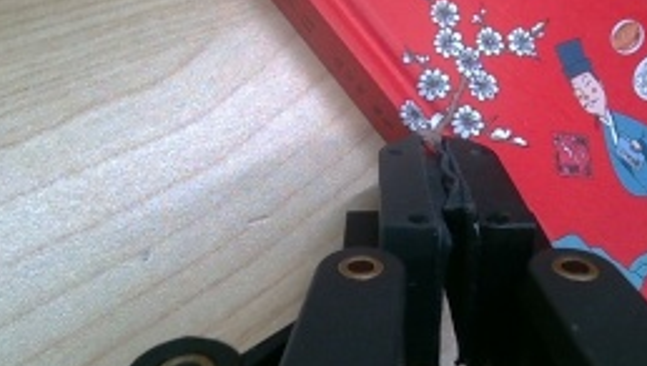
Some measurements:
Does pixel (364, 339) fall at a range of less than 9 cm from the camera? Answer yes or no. Yes.
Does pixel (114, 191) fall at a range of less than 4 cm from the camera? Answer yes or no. No.
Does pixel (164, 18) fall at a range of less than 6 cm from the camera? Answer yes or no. No.
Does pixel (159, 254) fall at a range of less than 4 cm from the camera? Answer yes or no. No.
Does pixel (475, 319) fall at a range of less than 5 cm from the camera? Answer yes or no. No.
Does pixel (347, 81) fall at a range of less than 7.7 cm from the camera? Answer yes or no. No.
